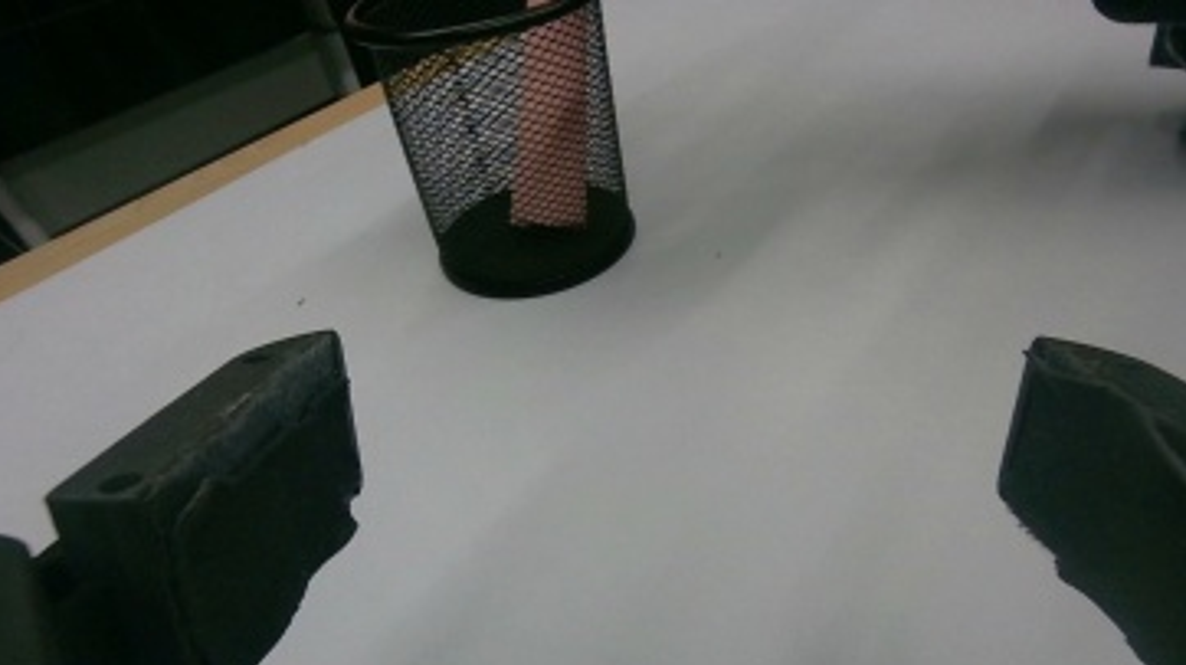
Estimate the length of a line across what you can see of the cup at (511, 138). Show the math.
Actual size: about 7.5 cm
Endpoints: (407, 154), (615, 123)
Size in the image = sqrt((615 - 407)^2 + (154 - 123)^2) = 210 px
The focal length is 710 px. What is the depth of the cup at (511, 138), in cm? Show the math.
Distance from the camera = focal length * actual size / size in the image = 710 * 7.5 / 210 = 25.4 cm
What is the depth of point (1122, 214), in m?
0.267
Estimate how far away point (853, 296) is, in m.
0.250
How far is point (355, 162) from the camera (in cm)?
39.6
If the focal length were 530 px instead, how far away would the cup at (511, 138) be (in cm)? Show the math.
Distance from the camera = focal length * actual size / size in the image = 530 * 7.5 / 210 = 18.9 cm
